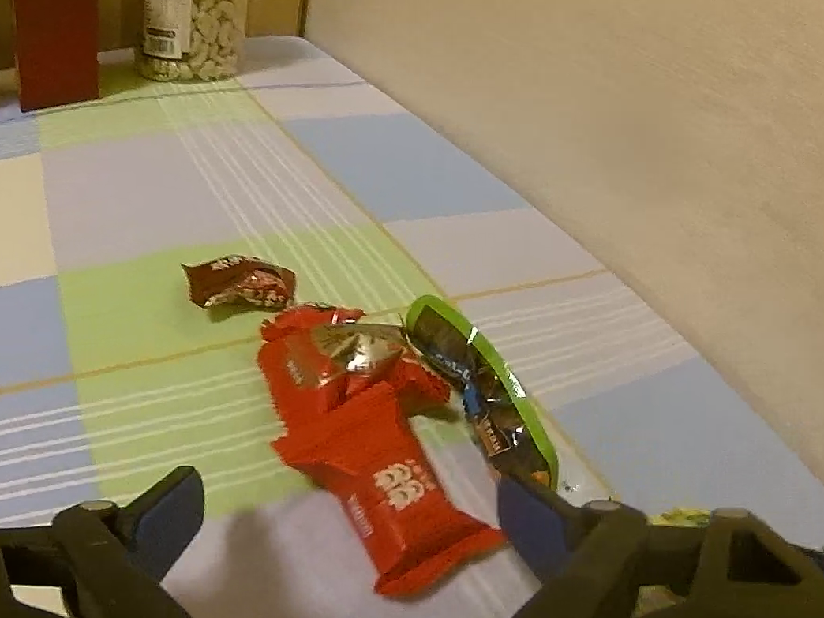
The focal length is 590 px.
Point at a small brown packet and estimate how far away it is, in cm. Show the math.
Position in the image: (239, 282)
Edge pixels: (187, 281), (296, 284)
Apparent size = √((296 − 187)² + (284 − 281)²) = 109 px
Physical size ≈ 5.0 cm
Distance = focal length × physical size / apparent size = 590 × 5.0 / 109 = 27.1 cm
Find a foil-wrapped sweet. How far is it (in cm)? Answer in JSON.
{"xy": [361, 346], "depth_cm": 21.2}
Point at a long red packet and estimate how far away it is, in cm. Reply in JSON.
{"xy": [393, 473], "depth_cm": 17.4}
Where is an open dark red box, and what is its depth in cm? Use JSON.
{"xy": [58, 14], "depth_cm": 34.8}
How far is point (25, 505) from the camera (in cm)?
17.1
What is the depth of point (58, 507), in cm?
17.4
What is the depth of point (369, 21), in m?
0.490
